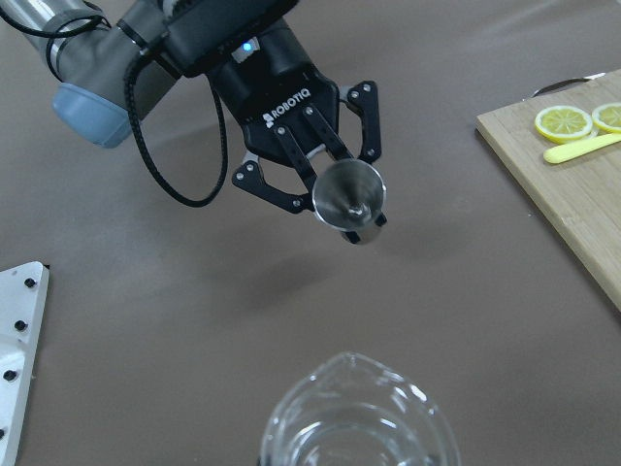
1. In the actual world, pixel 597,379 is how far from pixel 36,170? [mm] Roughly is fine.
788 millimeters.
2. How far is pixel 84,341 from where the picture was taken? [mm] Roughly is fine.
491 millimeters.
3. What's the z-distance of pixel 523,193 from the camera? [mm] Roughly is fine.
493 millimeters.
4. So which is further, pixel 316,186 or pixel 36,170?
Pixel 36,170.
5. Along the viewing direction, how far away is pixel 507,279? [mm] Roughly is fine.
435 millimeters.
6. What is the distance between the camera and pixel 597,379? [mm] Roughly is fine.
364 millimeters.
